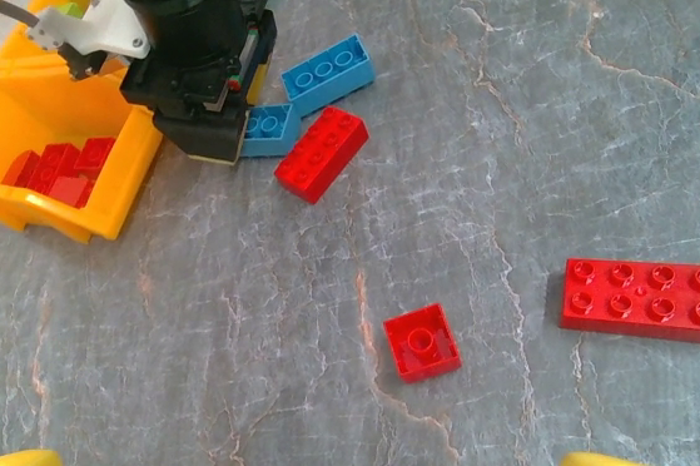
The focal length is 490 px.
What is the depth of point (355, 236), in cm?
32.1
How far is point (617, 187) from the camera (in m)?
0.270
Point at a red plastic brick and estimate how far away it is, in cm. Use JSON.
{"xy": [617, 297], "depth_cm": 23.1}
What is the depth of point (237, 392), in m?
0.310
